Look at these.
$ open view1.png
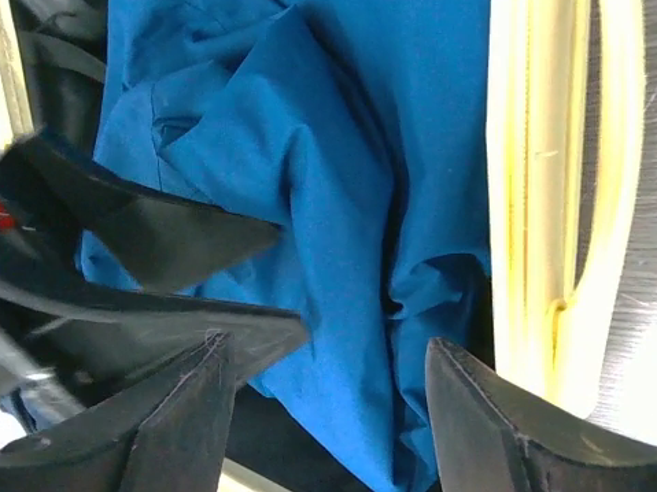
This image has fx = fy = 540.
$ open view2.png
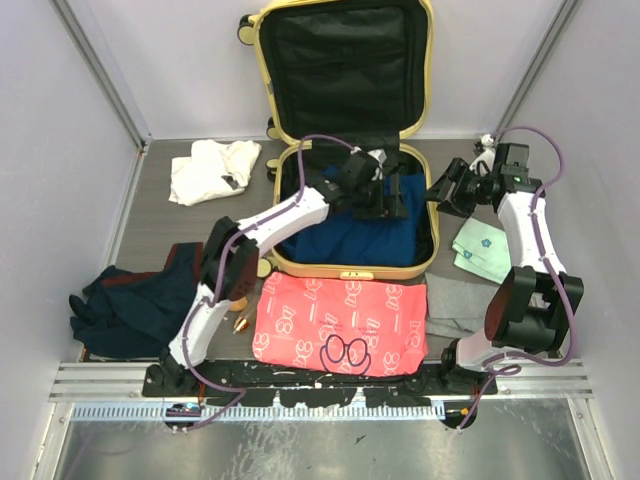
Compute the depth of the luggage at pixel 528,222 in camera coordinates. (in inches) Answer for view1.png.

The depth of the luggage at pixel 528,222 is 6.9in.

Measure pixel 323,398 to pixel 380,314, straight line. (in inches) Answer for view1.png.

Between pixel 323,398 and pixel 380,314, the distance is 1.9in.

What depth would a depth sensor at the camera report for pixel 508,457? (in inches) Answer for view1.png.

The depth at pixel 508,457 is 3.0in.

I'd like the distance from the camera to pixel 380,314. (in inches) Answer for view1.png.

Measured from the camera, pixel 380,314 is 8.5in away.

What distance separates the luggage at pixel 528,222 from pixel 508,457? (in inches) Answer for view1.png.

Measured point to point, the luggage at pixel 528,222 and pixel 508,457 are 4.5in apart.

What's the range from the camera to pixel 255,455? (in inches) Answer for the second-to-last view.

The distance from the camera to pixel 255,455 is 13.4in.

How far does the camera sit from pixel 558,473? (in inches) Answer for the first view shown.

The estimated depth of pixel 558,473 from the camera is 2.3in.

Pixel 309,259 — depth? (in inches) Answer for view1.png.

The depth at pixel 309,259 is 7.9in.

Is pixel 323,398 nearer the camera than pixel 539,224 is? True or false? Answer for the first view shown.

False.

